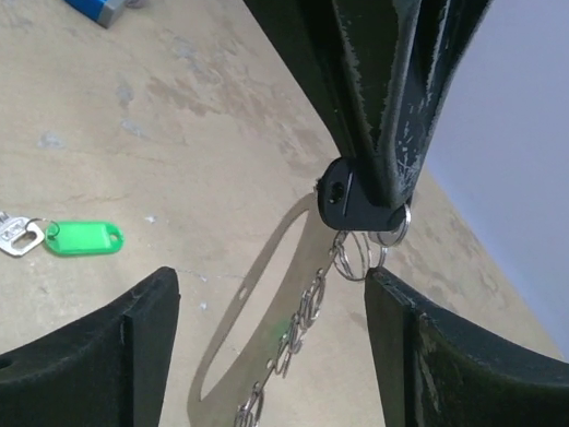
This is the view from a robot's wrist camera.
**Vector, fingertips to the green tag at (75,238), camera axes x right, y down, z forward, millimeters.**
-118, -8, 132

